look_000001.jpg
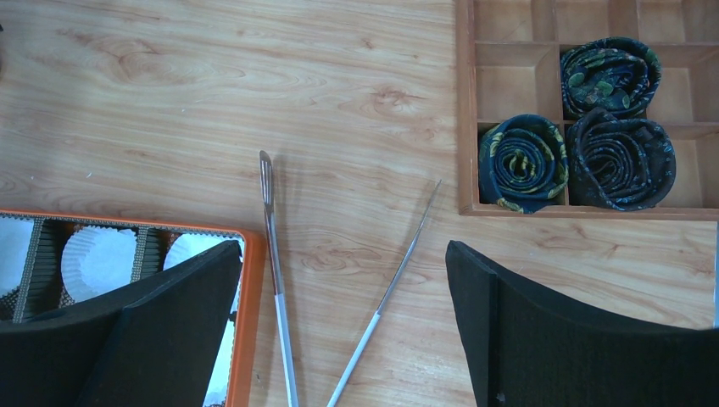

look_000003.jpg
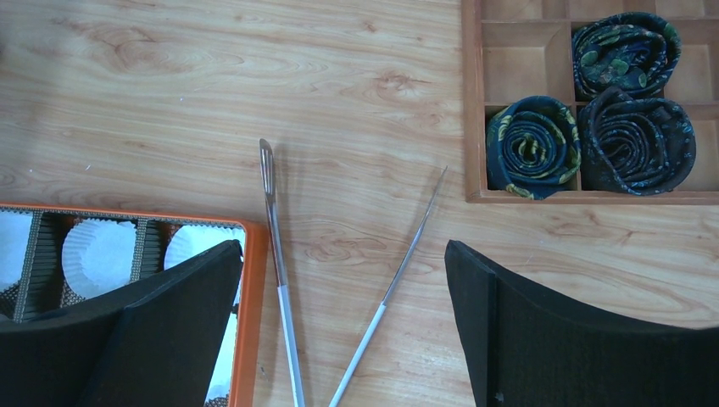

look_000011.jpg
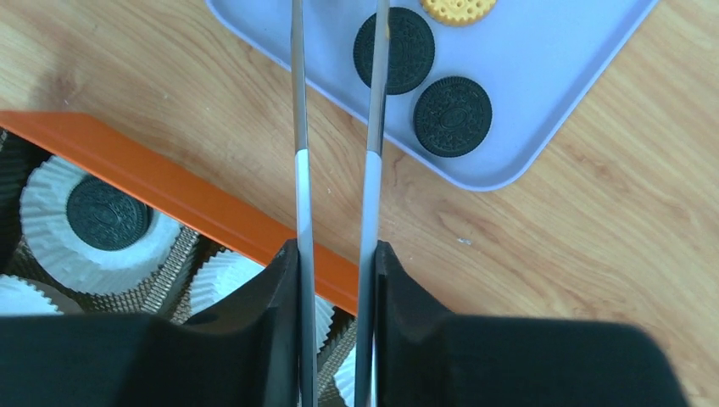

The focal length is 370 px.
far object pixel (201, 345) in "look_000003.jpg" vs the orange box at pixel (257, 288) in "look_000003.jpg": the orange box at pixel (257, 288) in "look_000003.jpg"
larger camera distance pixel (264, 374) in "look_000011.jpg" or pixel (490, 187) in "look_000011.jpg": pixel (490, 187) in "look_000011.jpg"
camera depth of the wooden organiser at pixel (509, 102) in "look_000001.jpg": 402 mm
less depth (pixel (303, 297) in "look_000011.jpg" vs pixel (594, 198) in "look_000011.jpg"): pixel (303, 297) in "look_000011.jpg"
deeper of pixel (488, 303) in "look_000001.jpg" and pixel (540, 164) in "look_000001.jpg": pixel (540, 164) in "look_000001.jpg"
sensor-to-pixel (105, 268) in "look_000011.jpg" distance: 223 mm
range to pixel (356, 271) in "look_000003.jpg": 369 mm
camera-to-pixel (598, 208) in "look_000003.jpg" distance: 368 mm
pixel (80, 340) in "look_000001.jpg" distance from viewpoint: 64 mm
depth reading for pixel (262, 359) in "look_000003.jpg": 361 mm
